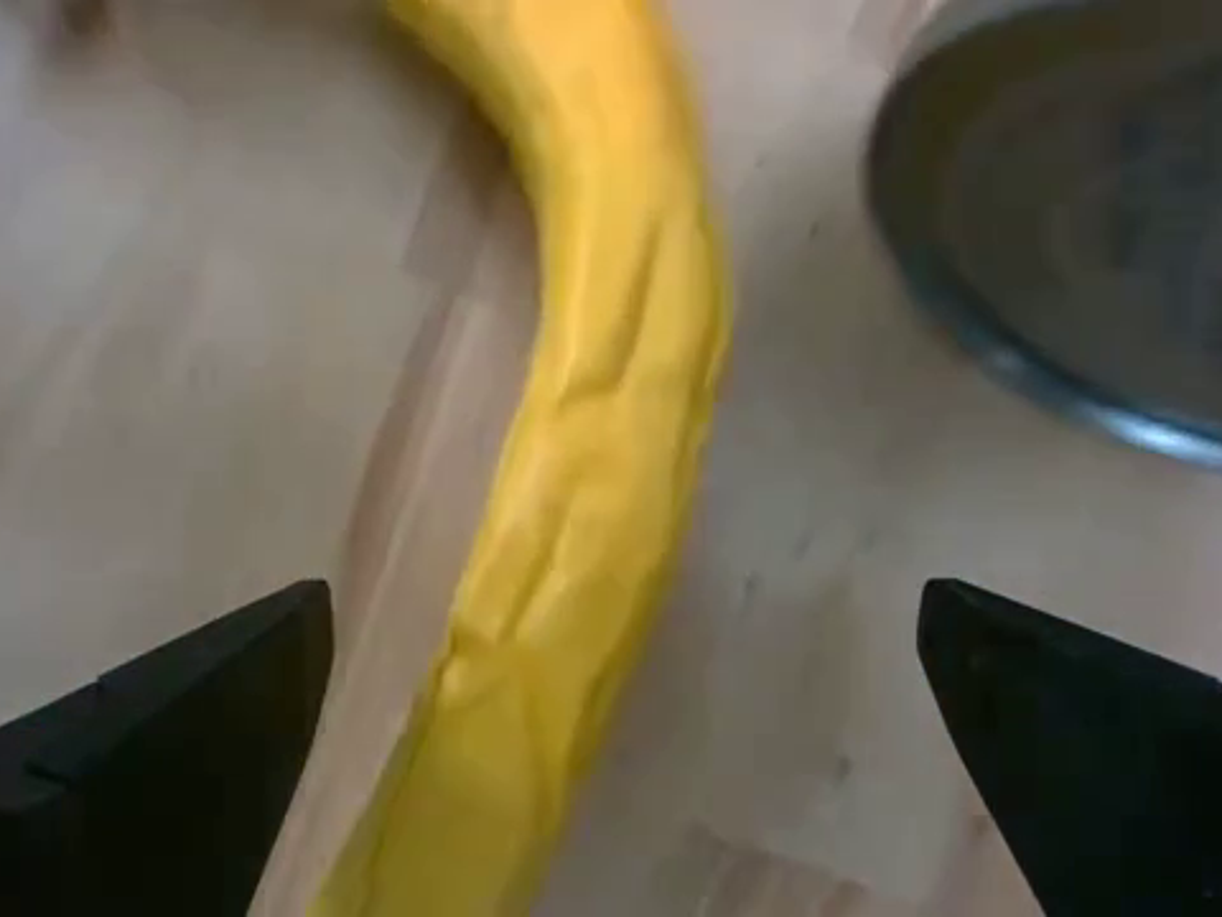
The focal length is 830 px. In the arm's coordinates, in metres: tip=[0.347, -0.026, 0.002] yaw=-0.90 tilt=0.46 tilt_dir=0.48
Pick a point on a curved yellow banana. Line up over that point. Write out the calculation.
Curved yellow banana: pixel (589, 436)
Going straight down, the gripper lands at: (633, 610)
Error right in the image ≈ -0.007 m
Error up in the image ≈ 0.021 m
Image right, in the arm's axes = (cos(yaw), sin(yaw)) = (cos(-0.90), sin(-0.90)) = (0.622, -0.783)
Image up, in the arm's axes = (-sin(yaw), cos(yaw)) = (0.783, 0.622)
Move = error right * image right + error up * image up = -0.007 * (0.622, -0.783) + 0.021 * (0.783, 0.622) = (0.012, 0.019) m
Goal = tip + move = (0.347, -0.026) + (0.012, 0.019) = (0.359, -0.007) m
Length of the move = sqrt(0.012^2 + 0.019^2) = 0.022 m
Lined up to begin with (within 0.02 m)? 0.022 >= 0.02, so no
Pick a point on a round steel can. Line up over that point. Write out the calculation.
Round steel can: pixel (1149, 217)
Going straight down, the gripper lands at: (633, 610)
Error right in the image ≈ 0.055 m
Error up in the image ≈ 0.045 m
Image right, in the arm's axes = (cos(yaw), sin(yaw)) = (cos(-0.90), sin(-0.90)) = (0.622, -0.783)
Image up, in the arm's axes = (-sin(yaw), cos(yaw)) = (0.783, 0.622)
Move = error right * image right + error up * image up = 0.055 * (0.622, -0.783) + 0.045 * (0.783, 0.622) = (0.069, -0.015) m
Goal = tip + move = (0.347, -0.026) + (0.069, -0.015) = (0.416, -0.041) m
Length of the move = sqrt(0.069^2 + (-0.015)^2) = 0.071 m
Lined up to begin with (within 0.02 m)? 0.071 >= 0.02, so no
